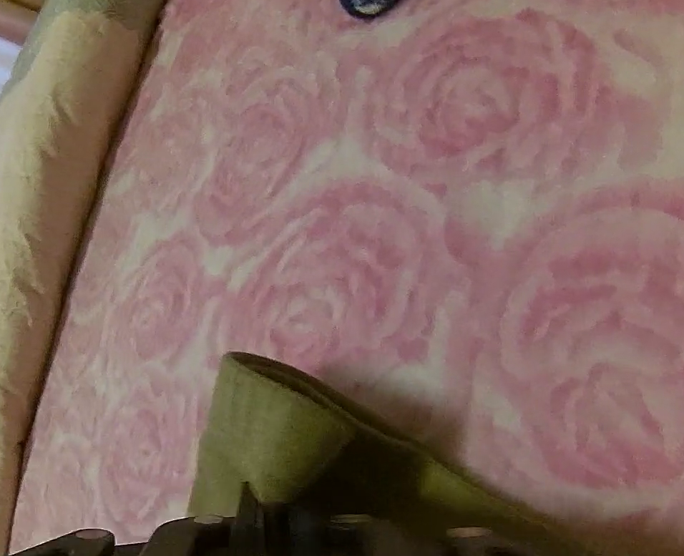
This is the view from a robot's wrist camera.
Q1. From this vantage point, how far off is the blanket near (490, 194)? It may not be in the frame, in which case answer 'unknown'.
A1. I'd say 0.189 m.

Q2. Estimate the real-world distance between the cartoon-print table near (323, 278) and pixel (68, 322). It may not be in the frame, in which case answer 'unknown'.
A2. unknown

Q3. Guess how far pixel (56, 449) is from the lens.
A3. Its depth is about 0.429 m.

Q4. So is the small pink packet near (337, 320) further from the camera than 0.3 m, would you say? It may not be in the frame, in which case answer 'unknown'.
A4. unknown

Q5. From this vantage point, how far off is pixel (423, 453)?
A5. I'd estimate 0.157 m.

